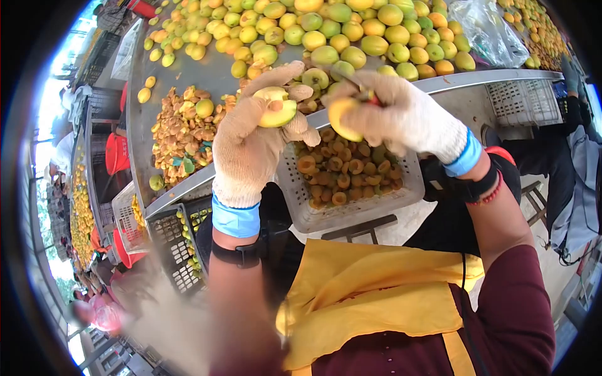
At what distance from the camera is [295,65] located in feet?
0.592

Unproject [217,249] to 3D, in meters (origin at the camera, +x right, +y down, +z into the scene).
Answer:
(-0.134, 0.076, 0.224)

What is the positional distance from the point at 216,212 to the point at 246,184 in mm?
53

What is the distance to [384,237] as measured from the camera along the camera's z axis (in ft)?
2.490

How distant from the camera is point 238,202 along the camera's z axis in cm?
20.9

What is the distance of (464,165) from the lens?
166 millimetres

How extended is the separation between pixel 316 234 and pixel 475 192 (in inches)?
26.50

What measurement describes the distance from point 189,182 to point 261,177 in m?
0.240

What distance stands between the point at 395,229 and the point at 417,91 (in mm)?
684

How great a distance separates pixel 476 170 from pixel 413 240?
0.303 m

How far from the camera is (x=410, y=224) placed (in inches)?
30.00

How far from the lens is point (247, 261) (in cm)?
23.2

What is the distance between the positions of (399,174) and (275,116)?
48.1cm

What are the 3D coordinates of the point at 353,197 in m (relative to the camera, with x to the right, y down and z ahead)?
(0.114, 0.016, 0.611)

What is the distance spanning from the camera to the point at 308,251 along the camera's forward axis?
0.364 metres

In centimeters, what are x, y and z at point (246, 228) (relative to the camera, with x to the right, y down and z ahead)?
(-8.9, 4.5, 22.4)

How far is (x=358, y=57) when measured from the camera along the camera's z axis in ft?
0.911

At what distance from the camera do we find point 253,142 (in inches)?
7.46
